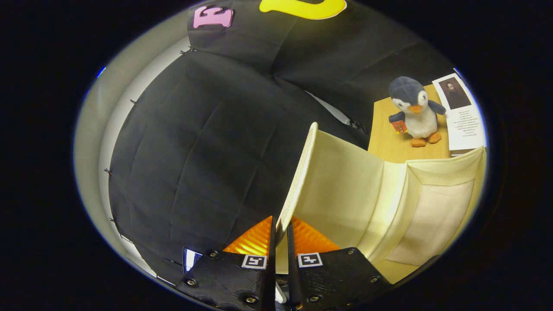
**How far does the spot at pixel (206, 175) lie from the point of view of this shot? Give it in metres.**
0.695 m

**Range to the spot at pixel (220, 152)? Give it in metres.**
0.726 m

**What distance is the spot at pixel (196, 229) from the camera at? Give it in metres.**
0.644 m

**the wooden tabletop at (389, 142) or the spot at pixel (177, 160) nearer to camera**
The wooden tabletop at (389, 142)

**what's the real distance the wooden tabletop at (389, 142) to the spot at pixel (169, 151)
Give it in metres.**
1.069 m

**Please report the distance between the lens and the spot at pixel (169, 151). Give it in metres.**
0.632 m

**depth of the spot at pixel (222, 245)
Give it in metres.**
0.683 m

